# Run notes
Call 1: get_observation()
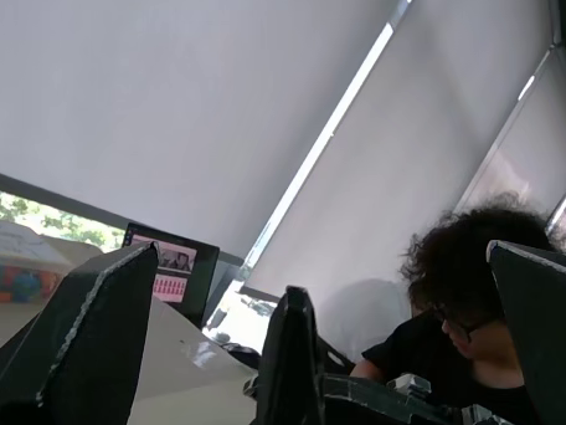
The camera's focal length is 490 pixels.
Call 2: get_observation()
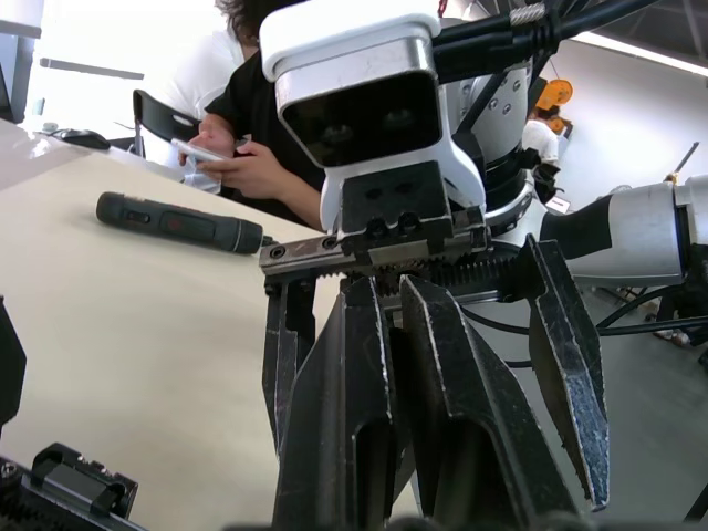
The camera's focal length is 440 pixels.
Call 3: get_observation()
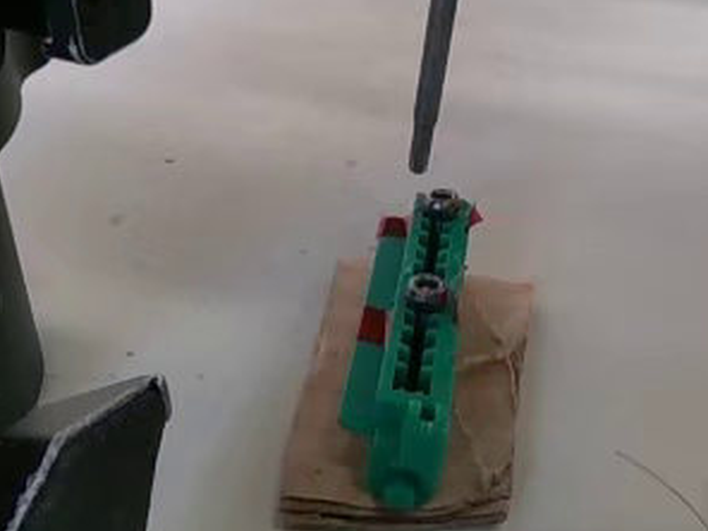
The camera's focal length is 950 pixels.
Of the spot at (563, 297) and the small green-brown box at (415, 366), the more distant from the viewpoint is the spot at (563, 297).
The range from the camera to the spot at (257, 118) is 197 mm.
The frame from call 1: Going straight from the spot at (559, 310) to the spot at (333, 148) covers 1375 mm.
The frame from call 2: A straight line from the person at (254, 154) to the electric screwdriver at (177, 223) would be 455 mm long.
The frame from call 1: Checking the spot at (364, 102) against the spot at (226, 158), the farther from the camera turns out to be the spot at (364, 102).
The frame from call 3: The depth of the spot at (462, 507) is 111 mm.
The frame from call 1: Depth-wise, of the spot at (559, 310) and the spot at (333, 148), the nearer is the spot at (559, 310).
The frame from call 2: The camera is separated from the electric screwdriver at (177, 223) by 478 mm.
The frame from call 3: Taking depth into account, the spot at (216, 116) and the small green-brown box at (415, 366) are 97 mm apart.
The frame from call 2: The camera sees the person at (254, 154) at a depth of 898 mm.
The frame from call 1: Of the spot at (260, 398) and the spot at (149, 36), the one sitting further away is the spot at (149, 36).
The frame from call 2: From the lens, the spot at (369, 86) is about 108 mm away.
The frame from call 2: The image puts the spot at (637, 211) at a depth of 268 mm.
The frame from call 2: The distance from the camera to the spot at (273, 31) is 104 mm.
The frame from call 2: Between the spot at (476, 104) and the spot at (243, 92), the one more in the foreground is the spot at (476, 104).
